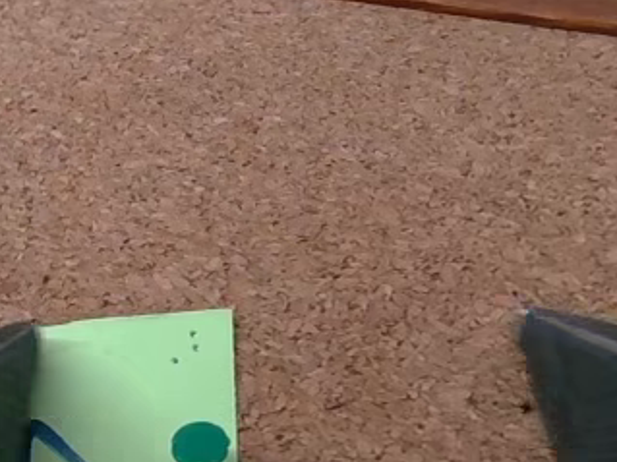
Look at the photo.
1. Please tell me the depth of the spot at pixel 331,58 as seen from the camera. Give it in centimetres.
The image puts the spot at pixel 331,58 at a depth of 15.7 centimeters.
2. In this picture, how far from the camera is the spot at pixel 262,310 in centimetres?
By my estimate, the spot at pixel 262,310 is 11.3 centimeters from the camera.
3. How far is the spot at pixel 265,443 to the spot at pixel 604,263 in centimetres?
The actual distance between the spot at pixel 265,443 and the spot at pixel 604,263 is close to 6.0 centimeters.
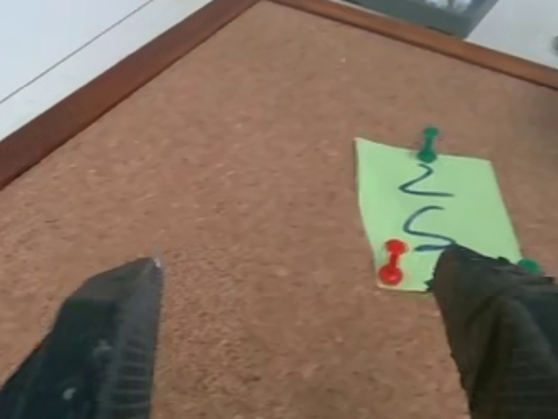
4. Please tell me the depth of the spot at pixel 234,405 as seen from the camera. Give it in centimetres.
The image puts the spot at pixel 234,405 at a depth of 16.0 centimeters.
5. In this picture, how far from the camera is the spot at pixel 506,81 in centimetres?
By my estimate, the spot at pixel 506,81 is 31.1 centimeters from the camera.
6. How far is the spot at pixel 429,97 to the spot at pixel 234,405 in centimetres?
The actual distance between the spot at pixel 429,97 and the spot at pixel 234,405 is close to 18.1 centimeters.
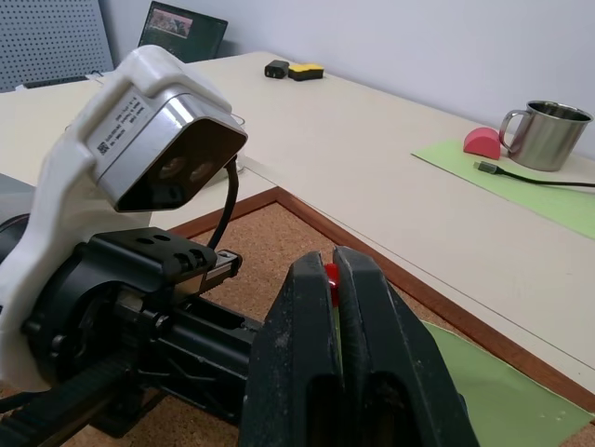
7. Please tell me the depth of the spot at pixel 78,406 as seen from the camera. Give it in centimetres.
The image puts the spot at pixel 78,406 at a depth of 8.9 centimeters.
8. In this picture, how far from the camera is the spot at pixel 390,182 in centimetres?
By my estimate, the spot at pixel 390,182 is 41.4 centimeters from the camera.
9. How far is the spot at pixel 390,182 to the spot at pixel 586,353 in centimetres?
The actual distance between the spot at pixel 390,182 and the spot at pixel 586,353 is close to 23.4 centimeters.
